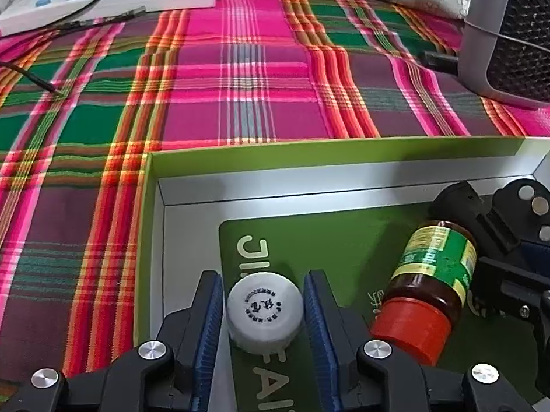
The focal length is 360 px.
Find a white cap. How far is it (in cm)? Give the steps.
Position in the image: (265, 312)
Edges: (244, 351), (282, 275)
Apparent size = sqrt((282 - 244)**2 + (351 - 275)**2) = 85 px
Physical size ~ 3.0 cm
Distance from the camera = focal length * physical size / apparent size = 360 * 3.0 / 85 = 12.7 cm
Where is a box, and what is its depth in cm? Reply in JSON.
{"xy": [547, 154], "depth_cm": 17.9}
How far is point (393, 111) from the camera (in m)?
0.231
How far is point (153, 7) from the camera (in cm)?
32.3
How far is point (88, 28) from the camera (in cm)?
30.6
